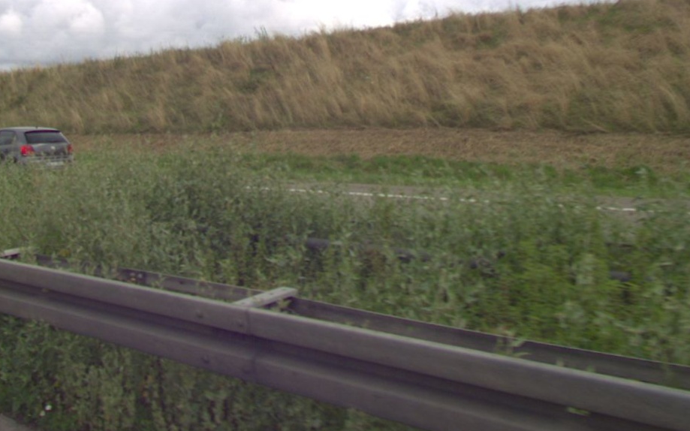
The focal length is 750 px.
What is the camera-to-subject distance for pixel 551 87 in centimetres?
2377

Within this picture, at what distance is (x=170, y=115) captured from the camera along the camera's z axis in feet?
106

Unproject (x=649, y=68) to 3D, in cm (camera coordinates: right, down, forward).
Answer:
(874, -421, 2297)

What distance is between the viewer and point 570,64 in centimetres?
2416

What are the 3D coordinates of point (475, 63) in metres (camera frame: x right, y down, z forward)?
(4.40, -5.07, 26.05)

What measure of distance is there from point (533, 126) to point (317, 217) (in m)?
18.6

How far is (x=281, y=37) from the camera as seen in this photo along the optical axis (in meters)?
35.2

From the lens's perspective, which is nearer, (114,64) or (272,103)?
(272,103)

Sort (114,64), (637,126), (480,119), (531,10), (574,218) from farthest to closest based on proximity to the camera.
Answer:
(114,64)
(531,10)
(480,119)
(637,126)
(574,218)

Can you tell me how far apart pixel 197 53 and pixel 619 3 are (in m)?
19.9

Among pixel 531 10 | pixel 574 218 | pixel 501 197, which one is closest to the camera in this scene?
pixel 574 218

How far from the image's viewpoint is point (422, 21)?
3062 centimetres

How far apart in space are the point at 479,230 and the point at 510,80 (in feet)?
68.1

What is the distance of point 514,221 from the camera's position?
4142mm

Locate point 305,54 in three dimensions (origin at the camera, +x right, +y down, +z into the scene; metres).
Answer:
(-1.68, -6.75, 32.08)

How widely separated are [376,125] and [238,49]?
40.9ft

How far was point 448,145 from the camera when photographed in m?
23.5

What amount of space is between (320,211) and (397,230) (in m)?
0.51

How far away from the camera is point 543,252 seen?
3875 millimetres

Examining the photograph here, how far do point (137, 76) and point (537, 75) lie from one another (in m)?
21.4

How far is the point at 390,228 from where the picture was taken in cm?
498

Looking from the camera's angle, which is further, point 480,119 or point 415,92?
point 415,92

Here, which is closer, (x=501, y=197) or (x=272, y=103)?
(x=501, y=197)
